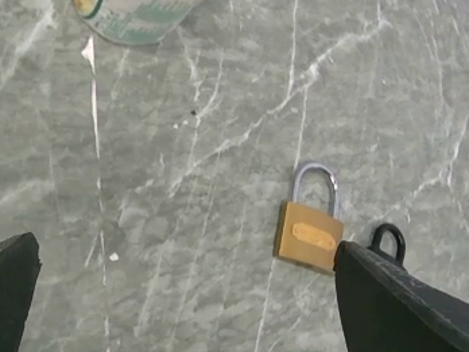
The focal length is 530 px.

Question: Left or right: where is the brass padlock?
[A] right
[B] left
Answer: [A]

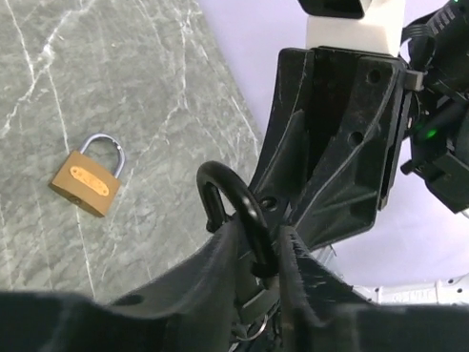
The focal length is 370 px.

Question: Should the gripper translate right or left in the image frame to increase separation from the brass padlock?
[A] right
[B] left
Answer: [A]

